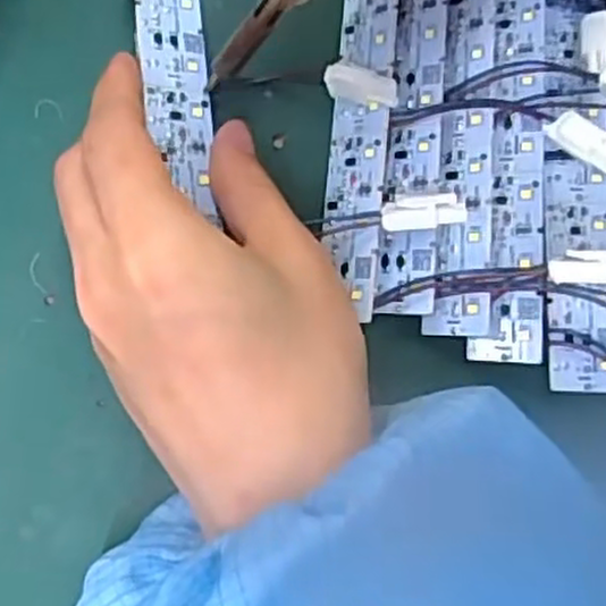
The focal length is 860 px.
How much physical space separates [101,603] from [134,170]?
0.115m

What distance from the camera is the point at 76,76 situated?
292mm

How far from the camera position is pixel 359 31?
0.297m

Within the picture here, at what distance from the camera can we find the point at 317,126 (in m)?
0.302

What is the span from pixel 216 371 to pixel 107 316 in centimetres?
3.4

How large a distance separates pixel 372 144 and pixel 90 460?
13.9 centimetres

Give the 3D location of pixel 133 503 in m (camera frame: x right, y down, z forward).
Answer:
(-0.054, 0.063, 0.282)

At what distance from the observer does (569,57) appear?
1.014 ft

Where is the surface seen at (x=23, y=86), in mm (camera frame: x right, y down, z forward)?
(-98, -76, 291)

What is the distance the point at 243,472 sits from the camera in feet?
0.759

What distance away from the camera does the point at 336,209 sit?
29.3 cm

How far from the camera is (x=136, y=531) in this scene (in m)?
0.279

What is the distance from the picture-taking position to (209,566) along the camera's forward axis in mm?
225

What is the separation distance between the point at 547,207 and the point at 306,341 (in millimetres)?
116

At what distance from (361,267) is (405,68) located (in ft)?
0.243

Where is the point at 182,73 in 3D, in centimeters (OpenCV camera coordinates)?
(-4.0, -7.6, 27.8)

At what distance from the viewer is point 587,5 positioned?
0.308 meters
